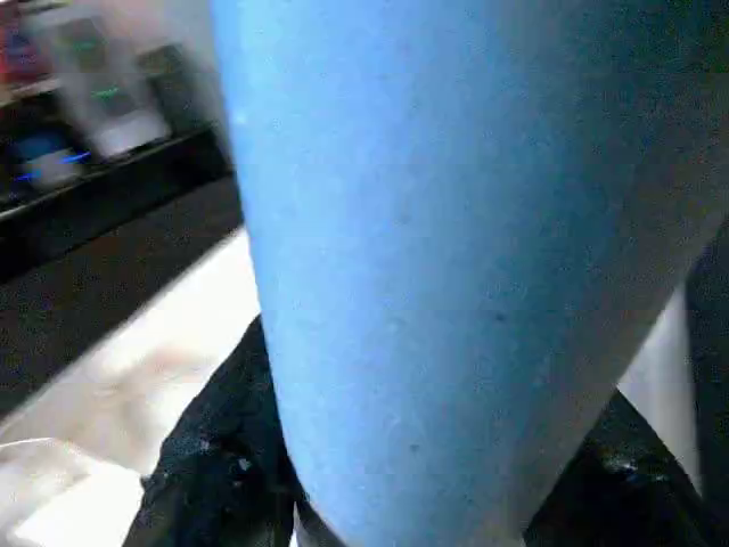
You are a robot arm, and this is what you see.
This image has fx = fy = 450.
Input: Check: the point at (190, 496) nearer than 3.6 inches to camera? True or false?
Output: true
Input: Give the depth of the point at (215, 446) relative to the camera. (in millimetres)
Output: 64
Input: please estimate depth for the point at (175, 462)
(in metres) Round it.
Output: 0.06
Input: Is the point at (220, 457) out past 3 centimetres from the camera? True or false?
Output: true
